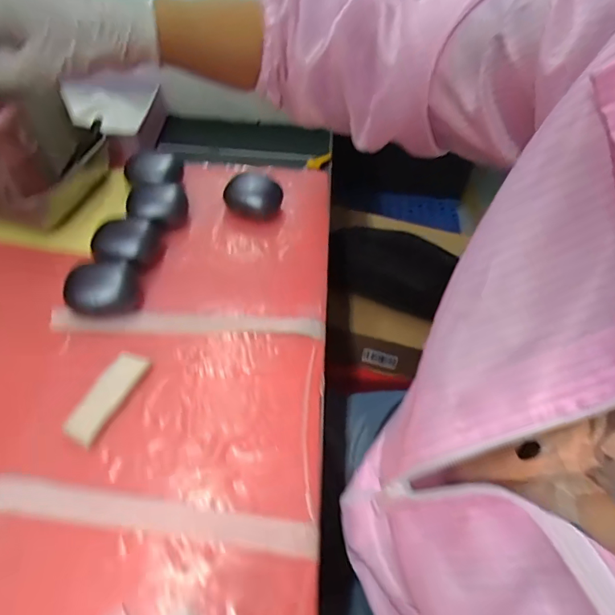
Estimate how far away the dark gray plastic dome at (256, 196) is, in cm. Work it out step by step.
Edge pixels: (222, 195), (283, 195)
Physical size ~ 6.1 cm
Size in the image = 283 - 222 = 61 px
Focal length ~ 450 px
Distance = focal length * physical size / size in the image = 450 * 6.1 / 61 = 45.0 cm
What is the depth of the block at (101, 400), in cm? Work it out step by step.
Edge pixels: (138, 355), (73, 440)
Physical size ~ 7.6 cm
Size in the image = sqrt((138 - 73)**2 + (440 - 355)**2) = 107 px
Distance = focal length * physical size / size in the image = 450 * 7.6 / 107 = 32.0 cm
